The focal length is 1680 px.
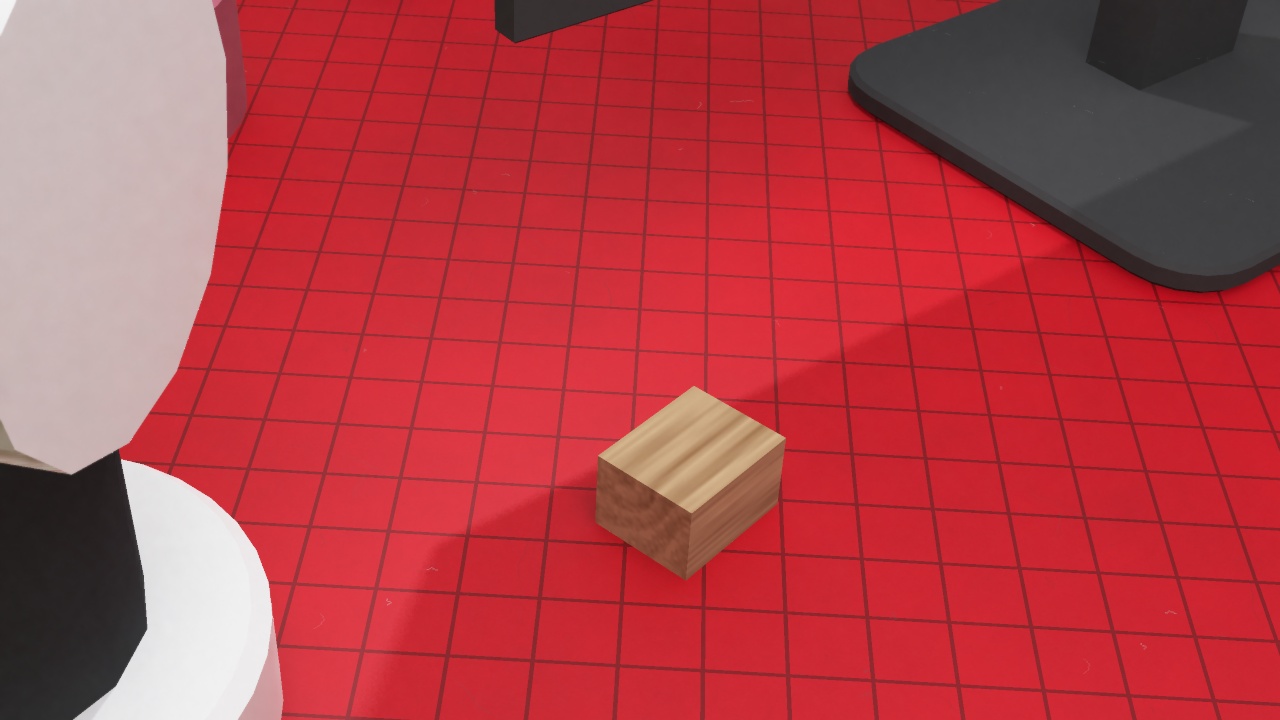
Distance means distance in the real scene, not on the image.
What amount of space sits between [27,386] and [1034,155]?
1.288ft

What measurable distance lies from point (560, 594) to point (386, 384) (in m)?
0.094

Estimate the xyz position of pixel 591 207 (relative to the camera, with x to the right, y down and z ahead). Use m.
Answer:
(-0.016, -0.050, 0.545)

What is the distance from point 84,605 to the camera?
0.319 m

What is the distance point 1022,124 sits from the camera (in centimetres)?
57.9

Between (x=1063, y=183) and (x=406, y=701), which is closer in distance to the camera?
(x=406, y=701)

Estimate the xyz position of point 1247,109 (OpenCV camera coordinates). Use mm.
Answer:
(216, -89, 595)

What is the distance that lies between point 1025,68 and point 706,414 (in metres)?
0.250

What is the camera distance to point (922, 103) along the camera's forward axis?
58.8 centimetres

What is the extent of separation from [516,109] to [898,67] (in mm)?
139

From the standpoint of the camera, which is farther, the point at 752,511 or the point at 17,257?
the point at 752,511

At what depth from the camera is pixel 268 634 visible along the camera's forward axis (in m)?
0.354

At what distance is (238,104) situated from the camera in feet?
1.872

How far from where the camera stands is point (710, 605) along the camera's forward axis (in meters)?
0.409

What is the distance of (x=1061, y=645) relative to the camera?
40.4cm

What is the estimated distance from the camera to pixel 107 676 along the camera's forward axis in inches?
13.12
